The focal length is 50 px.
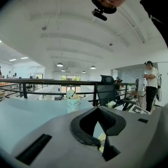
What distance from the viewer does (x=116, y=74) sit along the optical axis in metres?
4.265

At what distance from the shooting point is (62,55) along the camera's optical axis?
415.4cm

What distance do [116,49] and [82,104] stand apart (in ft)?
15.819

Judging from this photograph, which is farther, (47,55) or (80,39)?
(47,55)

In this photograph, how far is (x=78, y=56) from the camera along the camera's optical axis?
4.388 m

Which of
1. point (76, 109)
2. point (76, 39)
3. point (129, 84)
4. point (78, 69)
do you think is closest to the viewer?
point (76, 109)

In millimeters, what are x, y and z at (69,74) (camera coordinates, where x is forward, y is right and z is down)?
(6086, -1778, -1227)

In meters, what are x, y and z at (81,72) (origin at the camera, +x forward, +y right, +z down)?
(6.488, -0.292, -1.522)

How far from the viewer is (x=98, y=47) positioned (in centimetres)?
326.0

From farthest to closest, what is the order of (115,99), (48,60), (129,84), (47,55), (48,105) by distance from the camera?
1. (48,60)
2. (47,55)
3. (129,84)
4. (115,99)
5. (48,105)

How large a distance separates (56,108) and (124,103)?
228.6 cm

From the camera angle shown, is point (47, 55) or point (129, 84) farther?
point (47, 55)

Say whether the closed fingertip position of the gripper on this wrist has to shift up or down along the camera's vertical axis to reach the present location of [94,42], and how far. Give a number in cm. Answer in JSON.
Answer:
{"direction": "up", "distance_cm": 302.5}

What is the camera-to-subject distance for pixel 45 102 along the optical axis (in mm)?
493

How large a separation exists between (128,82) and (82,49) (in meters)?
4.905

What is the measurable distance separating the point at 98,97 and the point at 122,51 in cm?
437.4

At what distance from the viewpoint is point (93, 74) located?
6174mm

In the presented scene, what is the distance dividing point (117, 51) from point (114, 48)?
0.387m

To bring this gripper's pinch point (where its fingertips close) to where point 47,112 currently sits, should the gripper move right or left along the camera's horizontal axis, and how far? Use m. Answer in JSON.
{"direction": "left", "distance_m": 0.335}

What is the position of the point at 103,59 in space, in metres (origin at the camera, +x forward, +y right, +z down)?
(4.836, 2.183, -2.740)

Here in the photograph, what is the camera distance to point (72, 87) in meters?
6.452

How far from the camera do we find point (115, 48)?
2990 millimetres

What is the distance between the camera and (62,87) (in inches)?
257.19

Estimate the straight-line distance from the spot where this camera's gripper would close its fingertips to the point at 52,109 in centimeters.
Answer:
46.9

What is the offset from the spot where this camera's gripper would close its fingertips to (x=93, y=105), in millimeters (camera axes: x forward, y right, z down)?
(952, 206, 443)

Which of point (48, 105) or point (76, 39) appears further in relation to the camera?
point (76, 39)

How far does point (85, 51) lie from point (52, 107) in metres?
4.588
